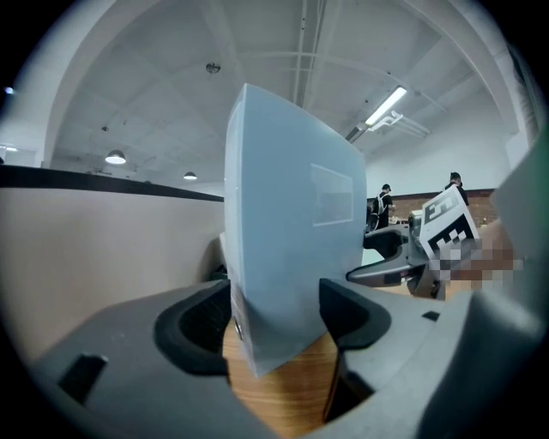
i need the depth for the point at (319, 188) 13.5 centimetres, roughly.
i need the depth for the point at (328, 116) 276.5 centimetres, roughly.
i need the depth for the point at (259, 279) 9.7 centimetres, roughly.
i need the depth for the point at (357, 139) 308.3 centimetres, roughly.
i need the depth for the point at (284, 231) 11.2 centimetres, roughly.
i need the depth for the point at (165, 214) 15.1 centimetres, roughly.
